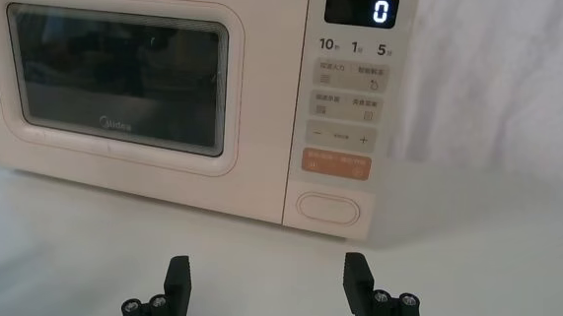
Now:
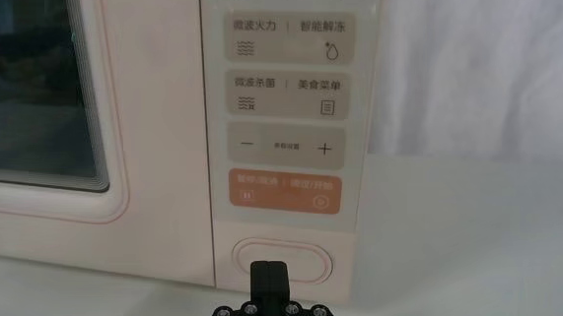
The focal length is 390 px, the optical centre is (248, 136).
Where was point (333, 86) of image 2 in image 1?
[373, 104]
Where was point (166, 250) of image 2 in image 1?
[253, 197]
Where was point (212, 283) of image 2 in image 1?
[280, 221]
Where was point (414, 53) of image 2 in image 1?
[425, 82]
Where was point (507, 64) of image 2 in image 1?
[497, 97]
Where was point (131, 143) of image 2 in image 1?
[244, 127]
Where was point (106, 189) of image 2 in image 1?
[220, 154]
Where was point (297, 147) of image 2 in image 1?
[347, 137]
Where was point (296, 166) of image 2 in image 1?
[345, 149]
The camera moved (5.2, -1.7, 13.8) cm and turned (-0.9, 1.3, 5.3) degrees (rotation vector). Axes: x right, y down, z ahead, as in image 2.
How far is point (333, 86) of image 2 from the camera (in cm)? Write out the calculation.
Match in image 1: (373, 104)
Lens distortion: small
Corrected for the turn = (373, 104) rotated by (0.9, -1.3, -5.3) degrees = (360, 87)
Shift in x = 360 - 333 = 27 px
Pixels from centre = 360 - 248 = 112 px
Depth = (focal length × move right - pixels from centre × move ahead) / shift = (390 × 5.2 - 112 × 13.8) / 27 = (2028 - 1545.6) / 27 = 482.4 / 27 = 17.9 cm
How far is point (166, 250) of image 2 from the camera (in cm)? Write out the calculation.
Match in image 1: (253, 197)
Lens distortion: small
Corrected for the turn = (253, 197) rotated by (0.9, -1.3, -5.3) degrees = (249, 190)
Shift in x = 249 - 166 = 83 px
Pixels from centre = 249 - 248 = 1 px
Depth = (focal length × move right - pixels from centre × move ahead) / shift = (390 × 5.2 - 1 × 13.8) / 83 = (2028 - 13.8) / 83 = 2014.2 / 83 = 24.3 cm
